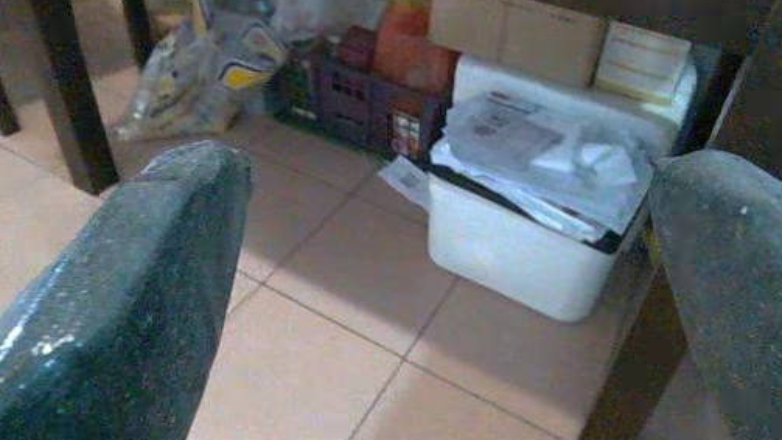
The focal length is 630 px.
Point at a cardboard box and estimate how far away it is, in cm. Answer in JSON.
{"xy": [538, 39], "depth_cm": 100.5}
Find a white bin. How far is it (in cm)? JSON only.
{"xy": [482, 241], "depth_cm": 95.5}
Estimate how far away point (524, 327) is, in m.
0.972
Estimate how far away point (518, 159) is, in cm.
89.9
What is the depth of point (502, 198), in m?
0.875
